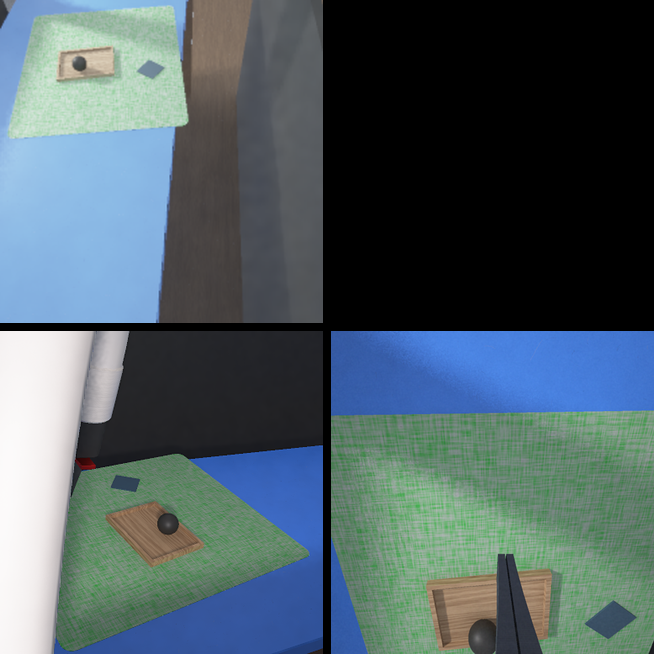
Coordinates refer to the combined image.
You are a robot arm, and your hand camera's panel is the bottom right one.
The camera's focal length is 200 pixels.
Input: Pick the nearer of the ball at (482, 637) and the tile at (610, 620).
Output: the ball
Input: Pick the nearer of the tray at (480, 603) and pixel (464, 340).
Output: pixel (464, 340)
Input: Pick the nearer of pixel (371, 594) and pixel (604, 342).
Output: pixel (604, 342)
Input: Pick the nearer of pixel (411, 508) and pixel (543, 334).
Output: pixel (543, 334)
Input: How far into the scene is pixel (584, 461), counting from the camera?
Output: 8.5 inches
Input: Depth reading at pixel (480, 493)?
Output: 8.5 inches
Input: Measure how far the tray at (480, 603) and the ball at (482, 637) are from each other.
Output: 1.4 inches
